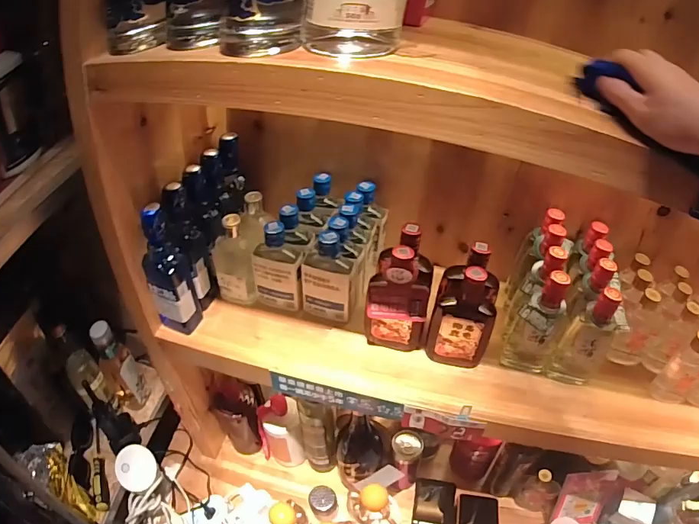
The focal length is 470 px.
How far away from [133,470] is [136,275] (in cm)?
41.1

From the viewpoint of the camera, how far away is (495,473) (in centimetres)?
76.6

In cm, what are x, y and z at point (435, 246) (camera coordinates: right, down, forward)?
(13.1, -2.4, 70.8)

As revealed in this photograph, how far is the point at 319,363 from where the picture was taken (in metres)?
0.587

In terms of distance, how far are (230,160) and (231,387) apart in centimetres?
40.1

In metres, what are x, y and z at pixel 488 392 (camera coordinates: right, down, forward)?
(0.175, 0.167, 0.560)

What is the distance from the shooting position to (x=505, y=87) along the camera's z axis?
1.055 feet

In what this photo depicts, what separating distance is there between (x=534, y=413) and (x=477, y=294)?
0.533 feet

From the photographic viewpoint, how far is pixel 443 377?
1.923 ft

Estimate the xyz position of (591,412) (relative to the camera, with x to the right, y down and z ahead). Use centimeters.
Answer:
(30.4, 19.1, 51.4)

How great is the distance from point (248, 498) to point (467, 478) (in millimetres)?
423

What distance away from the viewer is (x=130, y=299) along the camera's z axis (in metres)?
0.567

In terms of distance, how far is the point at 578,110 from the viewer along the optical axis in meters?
0.304

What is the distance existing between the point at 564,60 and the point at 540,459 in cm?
62.0

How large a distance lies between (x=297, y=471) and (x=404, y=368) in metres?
0.416

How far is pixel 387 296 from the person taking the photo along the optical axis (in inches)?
21.21

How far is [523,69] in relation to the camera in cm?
36.2

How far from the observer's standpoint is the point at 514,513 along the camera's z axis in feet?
2.493
